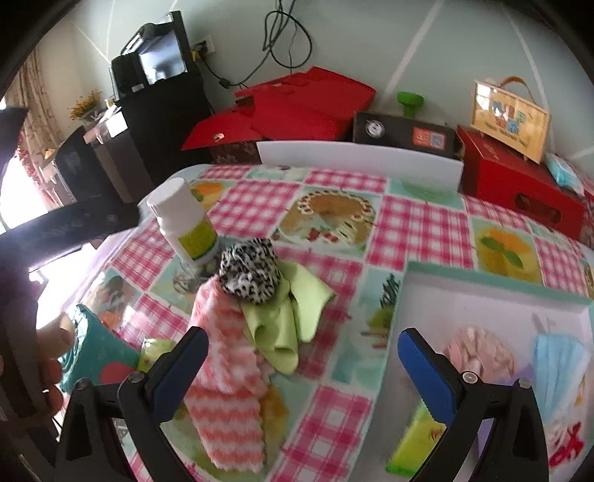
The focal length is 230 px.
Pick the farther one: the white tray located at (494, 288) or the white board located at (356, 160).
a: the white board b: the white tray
a
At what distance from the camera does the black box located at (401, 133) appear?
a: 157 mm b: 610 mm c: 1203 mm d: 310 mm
d
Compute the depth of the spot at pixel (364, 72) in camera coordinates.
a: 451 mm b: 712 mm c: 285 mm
a
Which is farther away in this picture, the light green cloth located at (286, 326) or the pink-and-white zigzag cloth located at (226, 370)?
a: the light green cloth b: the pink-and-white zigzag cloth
a
